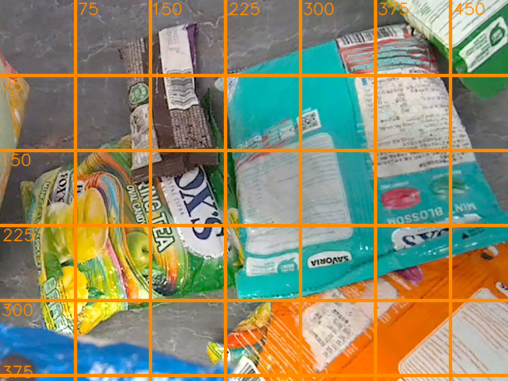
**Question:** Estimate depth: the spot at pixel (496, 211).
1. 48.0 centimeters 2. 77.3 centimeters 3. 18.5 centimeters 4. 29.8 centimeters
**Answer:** 4. 29.8 centimeters

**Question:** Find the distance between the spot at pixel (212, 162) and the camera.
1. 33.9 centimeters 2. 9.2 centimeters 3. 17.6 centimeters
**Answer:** 1. 33.9 centimeters

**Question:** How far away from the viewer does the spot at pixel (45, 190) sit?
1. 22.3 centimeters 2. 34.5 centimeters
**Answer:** 2. 34.5 centimeters

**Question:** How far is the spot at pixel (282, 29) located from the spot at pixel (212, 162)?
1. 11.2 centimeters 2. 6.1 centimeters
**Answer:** 1. 11.2 centimeters

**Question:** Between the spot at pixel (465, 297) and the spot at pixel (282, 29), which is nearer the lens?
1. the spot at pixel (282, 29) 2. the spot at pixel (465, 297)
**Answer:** 2. the spot at pixel (465, 297)

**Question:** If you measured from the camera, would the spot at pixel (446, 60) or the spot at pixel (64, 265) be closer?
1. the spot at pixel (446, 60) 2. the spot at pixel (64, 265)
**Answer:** 2. the spot at pixel (64, 265)

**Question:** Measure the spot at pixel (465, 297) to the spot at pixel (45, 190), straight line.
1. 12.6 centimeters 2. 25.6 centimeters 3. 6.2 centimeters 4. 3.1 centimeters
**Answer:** 2. 25.6 centimeters

